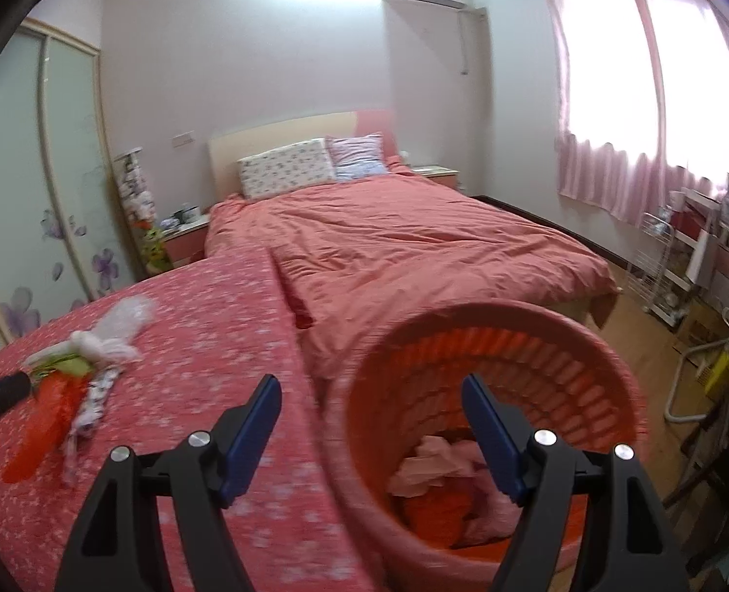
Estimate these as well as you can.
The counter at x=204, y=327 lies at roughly 0.3 meters from the camera.
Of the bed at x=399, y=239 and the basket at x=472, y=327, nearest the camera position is the basket.
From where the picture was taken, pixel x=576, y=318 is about 1.0 meters away.
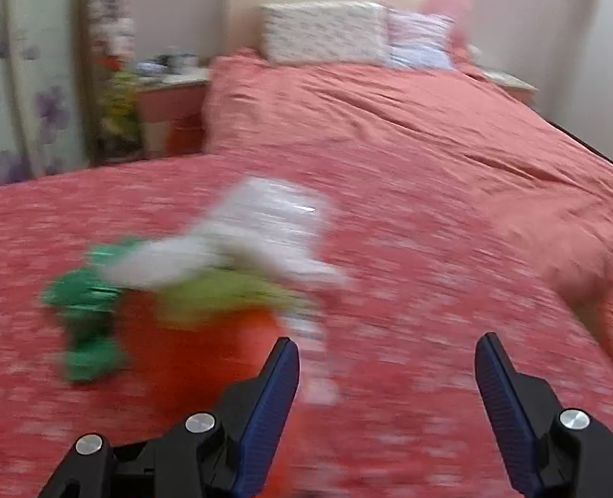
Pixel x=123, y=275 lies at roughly 0.2 meters from the camera.
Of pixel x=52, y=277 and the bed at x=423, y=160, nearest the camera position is pixel x=52, y=277.
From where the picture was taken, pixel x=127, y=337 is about 0.2 meters away.
